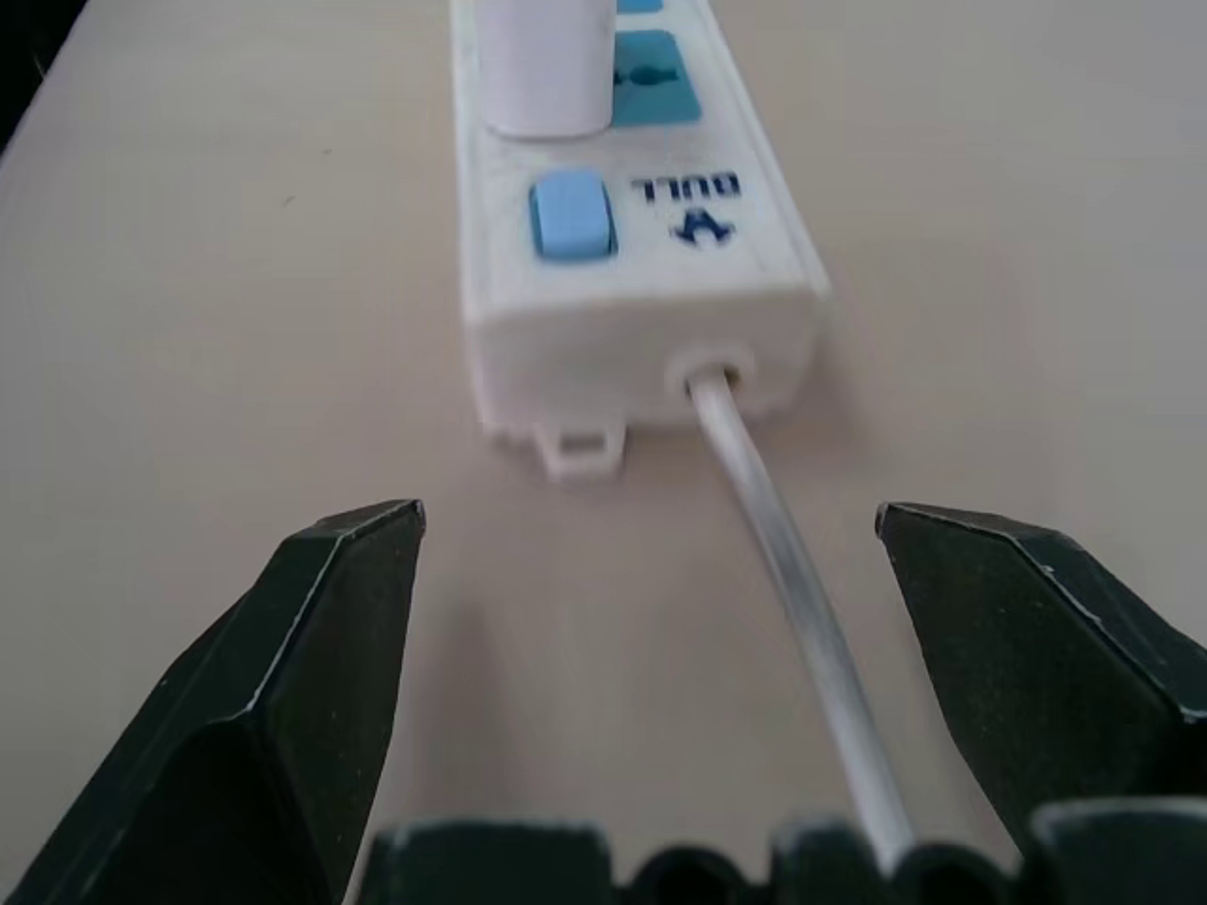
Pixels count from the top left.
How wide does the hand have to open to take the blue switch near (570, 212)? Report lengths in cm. 1.3 cm.
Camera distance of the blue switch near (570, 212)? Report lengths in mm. 121 mm.
